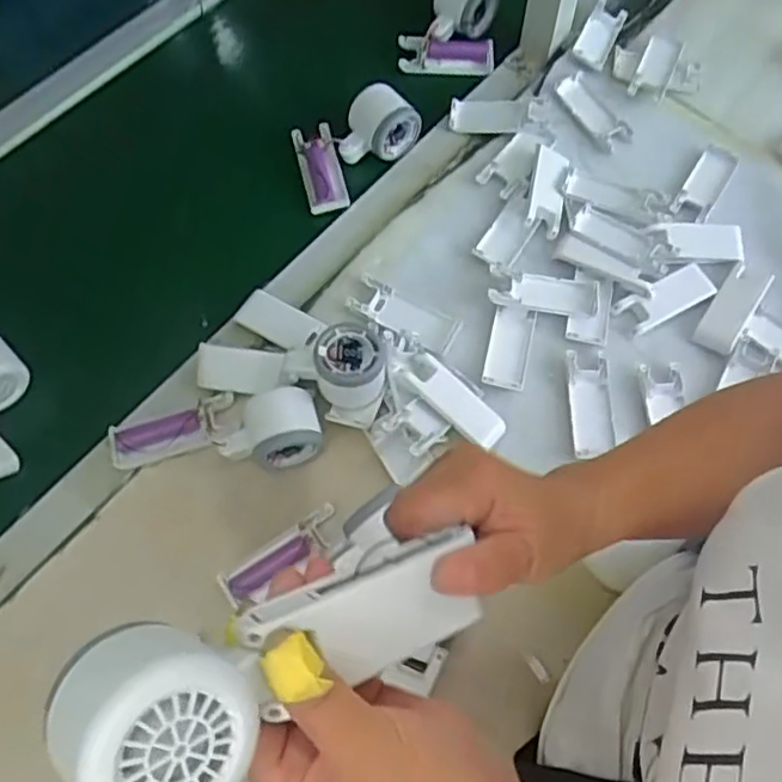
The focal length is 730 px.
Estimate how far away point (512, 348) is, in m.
0.664
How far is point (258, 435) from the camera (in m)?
0.588
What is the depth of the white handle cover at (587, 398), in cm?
65.6
